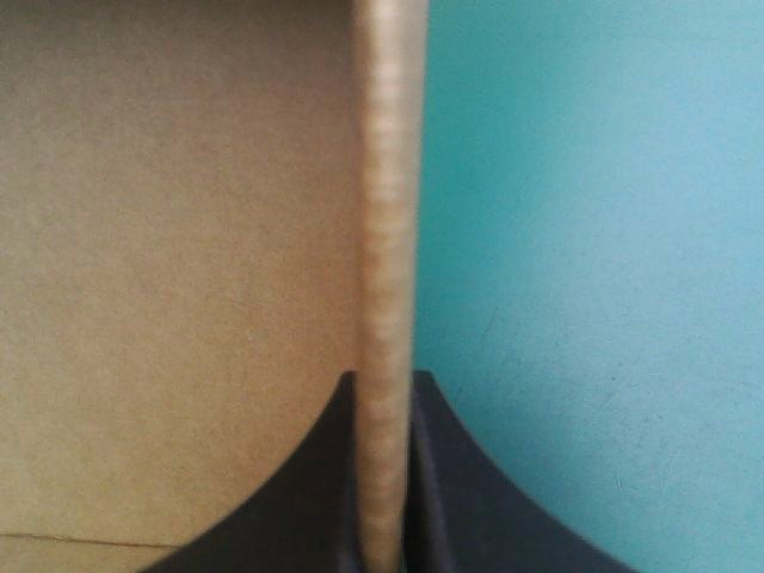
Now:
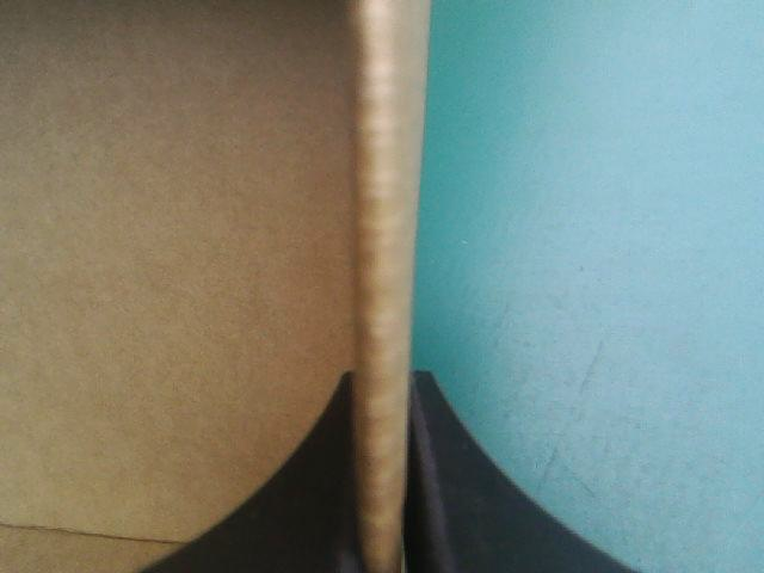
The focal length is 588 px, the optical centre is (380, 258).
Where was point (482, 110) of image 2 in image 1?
[423, 146]
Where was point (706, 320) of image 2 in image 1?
[574, 286]
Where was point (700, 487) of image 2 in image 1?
[564, 402]
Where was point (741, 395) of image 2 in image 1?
[596, 337]
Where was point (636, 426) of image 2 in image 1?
[522, 363]
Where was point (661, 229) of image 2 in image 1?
[546, 223]
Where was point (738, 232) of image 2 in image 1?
[600, 221]
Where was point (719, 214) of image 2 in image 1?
[587, 209]
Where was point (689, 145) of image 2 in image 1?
[568, 160]
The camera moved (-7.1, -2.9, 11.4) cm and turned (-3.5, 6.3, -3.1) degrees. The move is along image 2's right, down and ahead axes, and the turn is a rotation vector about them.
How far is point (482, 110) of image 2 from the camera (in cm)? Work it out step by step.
In image 1: (423, 146)
Lens distortion: small
Without the rotation = (423, 146) rotated by (3.5, -6.3, 3.1) degrees = (365, 109)
Parallax in x = 365 - 482 = -117 px
Pixels from centre = 365 - 380 = -15 px
Depth = (focal length · move right - pixels from centre · move ahead) / parallax = (588 · (-7.1) - (-15) · 11.4) / (-117) = (-4174.8 - (-171)) / (-117) = -4003.8 / (-117) = 34.2 cm
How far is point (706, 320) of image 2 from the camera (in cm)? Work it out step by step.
In image 1: (574, 286)
Lens distortion: small
Without the rotation = (574, 286) rotated by (3.5, -6.3, 3.1) degrees = (504, 258)
Parallax in x = 504 - 706 = -202 px
Pixels from centre = 504 - 380 = 124 px
Depth = (focal length · move right - pixels from centre · move ahead) / parallax = (588 · (-7.1) - 124 · 11.4) / (-202) = (-4174.8 - 1413.6) / (-202) = -5588.4 / (-202) = 27.7 cm
